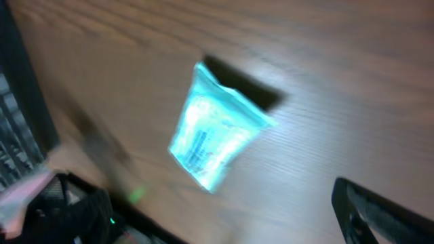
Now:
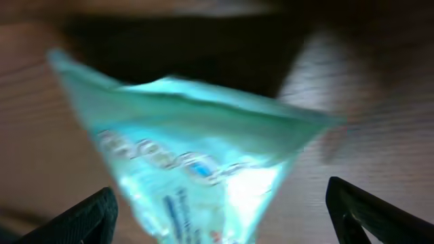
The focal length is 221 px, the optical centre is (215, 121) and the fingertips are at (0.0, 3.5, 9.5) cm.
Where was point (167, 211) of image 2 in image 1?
[195, 138]
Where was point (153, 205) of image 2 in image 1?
[191, 134]
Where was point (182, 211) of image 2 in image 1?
[201, 139]
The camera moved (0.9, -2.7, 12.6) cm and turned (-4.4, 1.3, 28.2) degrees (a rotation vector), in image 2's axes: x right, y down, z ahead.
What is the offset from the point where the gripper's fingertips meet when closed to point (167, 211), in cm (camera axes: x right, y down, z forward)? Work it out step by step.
In image 1: (195, 138)
Lens distortion: small
Without the rotation = (195, 138) rotated by (4.4, -1.3, -28.2) degrees = (197, 130)
Shift in y = 130 - 211 = -81 px
Pixels from centre = 130 - 121 = 9 px
Depth = (focal length · move down - pixels from centre · move ahead) / shift = (221 · (-2.7) - 9 · 12.6) / (-81) = (-596.7 - 113.4) / (-81) = -710.1 / (-81) = 8.8 cm
Right of the camera = (x - centre x) · depth / focal length = (167 - 215) · 8.8 / 221 = -1.9 cm
Down from the camera = (y - centre y) · depth / focal length = (211 - 121) · 8.8 / 221 = 3.6 cm
Offset = (right, down, depth) - fingertips = (-1.9, 3.6, 8.8) - (0.0, 3.5, 9.5) = (-1.9, 0.1, -0.7) cm
Would closing now pinch that exact spot? yes
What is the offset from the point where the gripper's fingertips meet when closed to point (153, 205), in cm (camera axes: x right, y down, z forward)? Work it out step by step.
In image 1: (191, 134)
Lens distortion: small
Without the rotation = (191, 134) rotated by (4.4, -1.3, -28.2) degrees = (191, 129)
Shift in y = 129 - 205 = -76 px
Pixels from centre = 129 - 121 = 8 px
Depth = (focal length · move down - pixels from centre · move ahead) / shift = (221 · (-2.7) - 8 · 12.6) / (-76) = (-596.7 - 100.8) / (-76) = -697.5 / (-76) = 9.2 cm
Right of the camera = (x - centre x) · depth / focal length = (153 - 215) · 9.2 / 221 = -2.6 cm
Down from the camera = (y - centre y) · depth / focal length = (205 - 121) · 9.2 / 221 = 3.5 cm
Offset = (right, down, depth) - fingertips = (-2.6, 3.5, 9.2) - (0.0, 3.5, 9.5) = (-2.6, 0.0, -0.3) cm
Would closing now pinch that exact spot? maybe
